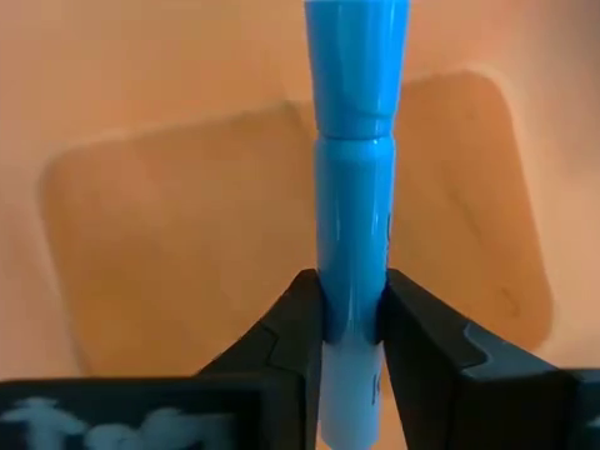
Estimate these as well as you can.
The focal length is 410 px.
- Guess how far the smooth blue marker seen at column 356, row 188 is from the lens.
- Approximately 8.1 cm.
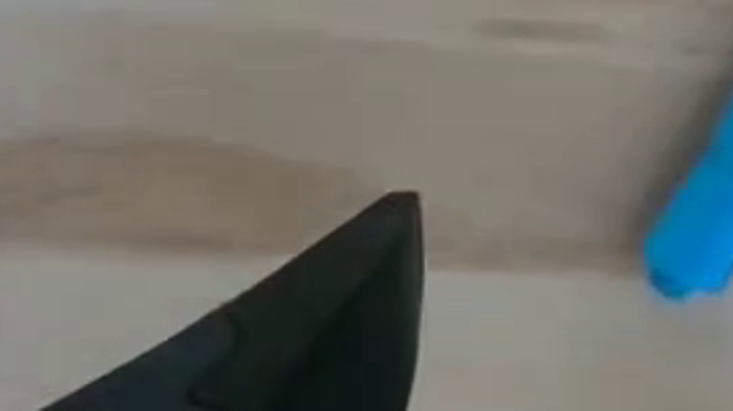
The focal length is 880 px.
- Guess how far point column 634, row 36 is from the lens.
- Approximately 15.2 cm.
